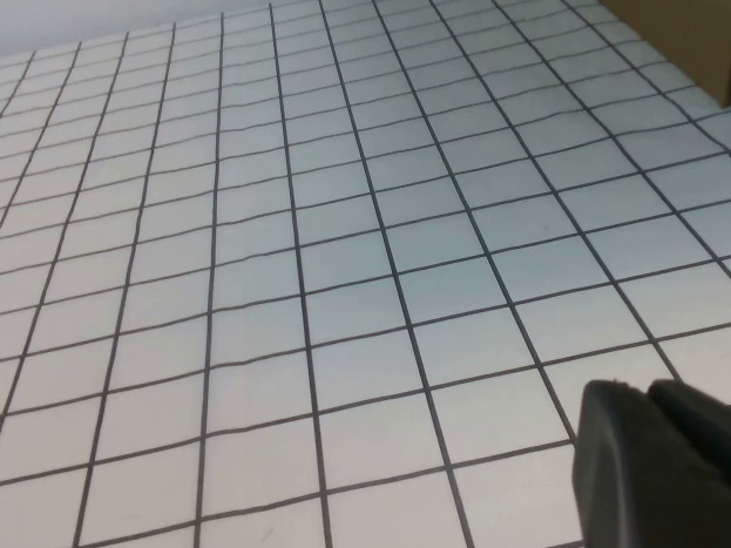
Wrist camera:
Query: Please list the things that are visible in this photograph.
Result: Gridded white surface, dark gripper part, tan object
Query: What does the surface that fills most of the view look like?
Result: It is a flat, white surface marked with a grid of dark lines.
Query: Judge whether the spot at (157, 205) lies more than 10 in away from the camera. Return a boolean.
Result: True
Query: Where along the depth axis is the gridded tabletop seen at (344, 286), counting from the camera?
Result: 13.6 in
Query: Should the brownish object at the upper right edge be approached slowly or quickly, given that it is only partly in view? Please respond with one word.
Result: Slowly
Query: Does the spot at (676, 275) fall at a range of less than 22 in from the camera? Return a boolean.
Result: True
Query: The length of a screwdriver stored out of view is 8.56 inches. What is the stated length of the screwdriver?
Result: 8.56 inches
